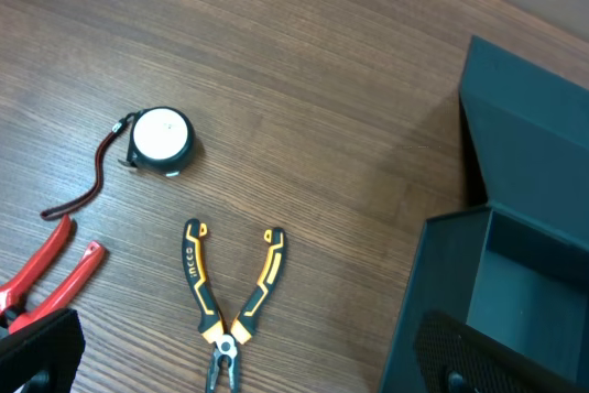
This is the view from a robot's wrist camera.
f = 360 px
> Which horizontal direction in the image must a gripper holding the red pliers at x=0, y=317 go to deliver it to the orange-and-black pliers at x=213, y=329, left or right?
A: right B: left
A
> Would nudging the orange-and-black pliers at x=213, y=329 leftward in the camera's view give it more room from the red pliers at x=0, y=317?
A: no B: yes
A
